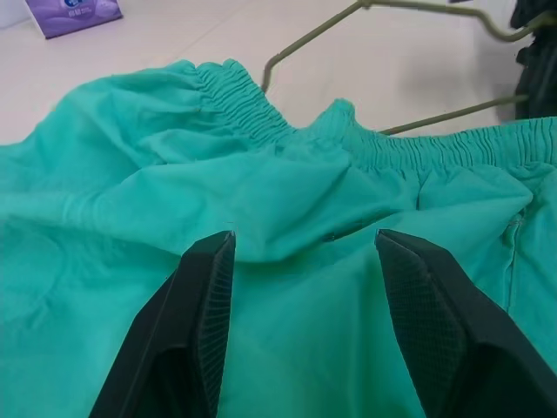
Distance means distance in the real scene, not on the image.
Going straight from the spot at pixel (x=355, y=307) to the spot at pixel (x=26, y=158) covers 19.3 cm.
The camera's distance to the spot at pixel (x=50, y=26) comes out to 49.0 cm.
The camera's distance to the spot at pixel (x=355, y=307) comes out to 10.4 cm.
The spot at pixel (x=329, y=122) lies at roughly 18.0 cm from the camera.
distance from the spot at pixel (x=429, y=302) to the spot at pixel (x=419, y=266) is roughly 0.9 cm
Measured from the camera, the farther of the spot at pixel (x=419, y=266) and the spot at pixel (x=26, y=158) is the spot at pixel (x=26, y=158).
